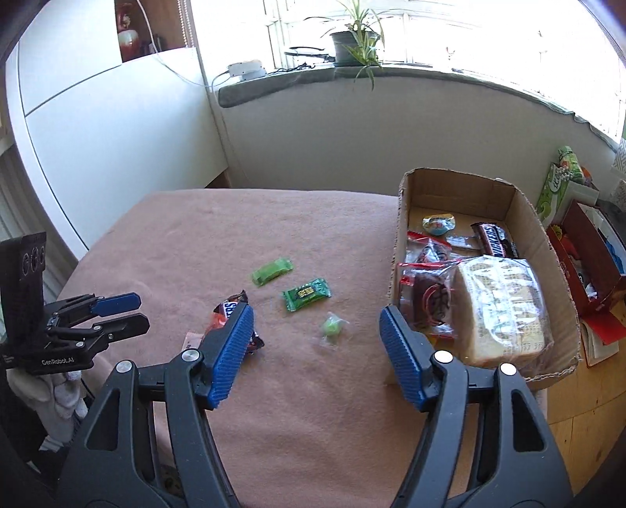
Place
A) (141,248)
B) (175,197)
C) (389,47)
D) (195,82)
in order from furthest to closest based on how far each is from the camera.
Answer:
(389,47) > (195,82) > (175,197) > (141,248)

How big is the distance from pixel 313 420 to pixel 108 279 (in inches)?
15.66

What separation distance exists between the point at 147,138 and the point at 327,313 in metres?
0.673

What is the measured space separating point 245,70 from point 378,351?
0.896m

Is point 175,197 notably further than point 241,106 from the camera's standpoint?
No

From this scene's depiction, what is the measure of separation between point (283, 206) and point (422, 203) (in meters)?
0.211

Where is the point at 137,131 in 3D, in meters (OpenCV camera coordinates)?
(-0.484, -0.316, 0.471)

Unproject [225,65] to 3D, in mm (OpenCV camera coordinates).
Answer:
(-345, -703, 693)

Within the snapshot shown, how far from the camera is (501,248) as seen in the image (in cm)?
21.4

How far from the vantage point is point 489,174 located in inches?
23.31

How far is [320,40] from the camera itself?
985mm

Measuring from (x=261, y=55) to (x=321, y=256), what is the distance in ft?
4.459

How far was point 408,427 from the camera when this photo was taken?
135 millimetres

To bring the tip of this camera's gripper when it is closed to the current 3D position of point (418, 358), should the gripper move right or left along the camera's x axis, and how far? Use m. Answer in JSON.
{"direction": "right", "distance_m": 0.035}

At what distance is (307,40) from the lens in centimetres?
100.7

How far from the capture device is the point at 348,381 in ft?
0.571

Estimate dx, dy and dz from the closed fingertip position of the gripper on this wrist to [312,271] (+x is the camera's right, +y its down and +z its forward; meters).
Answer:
(-0.003, -0.009, 0.141)

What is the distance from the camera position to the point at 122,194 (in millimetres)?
475

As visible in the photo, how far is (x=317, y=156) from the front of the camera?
749mm

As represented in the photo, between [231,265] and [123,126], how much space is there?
53.4cm

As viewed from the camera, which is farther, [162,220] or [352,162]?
[352,162]

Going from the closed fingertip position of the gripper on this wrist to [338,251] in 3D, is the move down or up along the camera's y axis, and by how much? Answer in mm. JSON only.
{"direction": "up", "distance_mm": 32}

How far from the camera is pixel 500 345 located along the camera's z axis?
0.128 metres

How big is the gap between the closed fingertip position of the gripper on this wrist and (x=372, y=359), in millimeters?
95

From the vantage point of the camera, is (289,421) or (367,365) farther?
(367,365)

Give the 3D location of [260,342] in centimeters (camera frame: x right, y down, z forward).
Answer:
(-4.8, 8.5, 20.0)

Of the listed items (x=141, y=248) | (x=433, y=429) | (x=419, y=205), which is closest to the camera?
(x=433, y=429)
